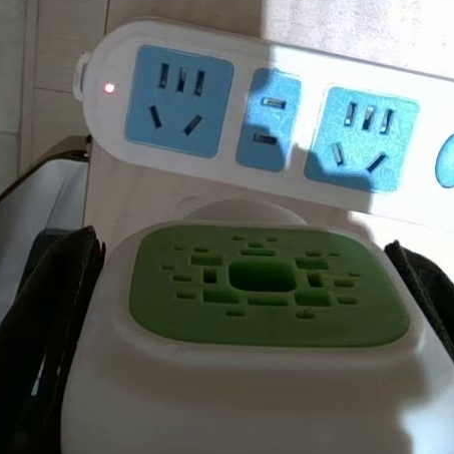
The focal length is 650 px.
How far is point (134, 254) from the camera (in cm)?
9.5
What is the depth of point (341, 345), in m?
0.077
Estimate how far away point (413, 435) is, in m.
0.072
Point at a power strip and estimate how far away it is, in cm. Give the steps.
Location: (319, 127)
Edge pixels: (306, 199), (335, 56)
Apparent size = √((335 - 306)² + (199 - 56)²) = 146 px
Actual size ≈ 5.1 cm
Distance = focal length × actual size / apparent size = 650 × 5.1 / 146 = 22.7 cm
